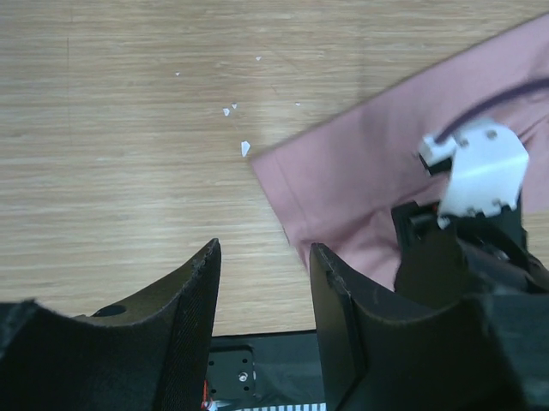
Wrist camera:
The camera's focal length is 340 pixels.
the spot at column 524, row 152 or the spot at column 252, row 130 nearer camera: the spot at column 524, row 152
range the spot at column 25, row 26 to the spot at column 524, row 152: 17.2 inches
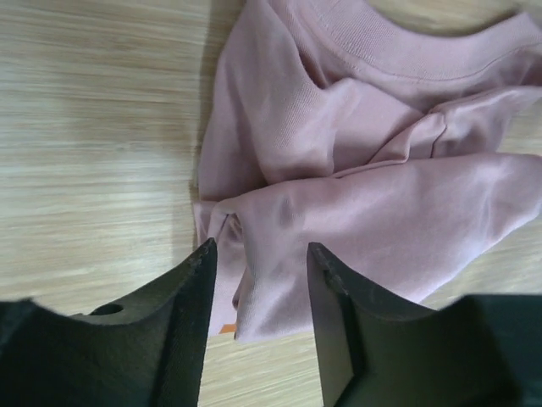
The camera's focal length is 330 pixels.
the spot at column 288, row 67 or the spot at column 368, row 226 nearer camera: the spot at column 288, row 67
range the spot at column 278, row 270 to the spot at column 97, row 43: 4.7 inches
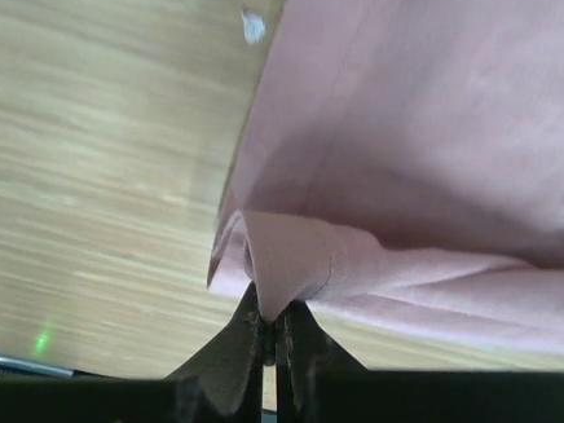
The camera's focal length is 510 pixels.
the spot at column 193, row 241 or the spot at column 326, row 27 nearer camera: the spot at column 326, row 27
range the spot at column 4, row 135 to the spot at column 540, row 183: 6.9 inches
